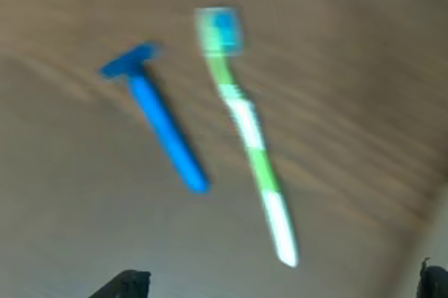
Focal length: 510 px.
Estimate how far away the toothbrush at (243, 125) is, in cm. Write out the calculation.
Actual size ~ 18.8 cm
Edges: (213, 8), (278, 257)
Size in the image = sqrt((278 - 213)**2 + (257 - 8)**2) = 257 px
Distance = focal length * actual size / size in the image = 510 * 18.8 / 257 = 37.3 cm
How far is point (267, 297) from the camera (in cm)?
34.3
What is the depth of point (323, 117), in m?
0.368
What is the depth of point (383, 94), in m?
0.372
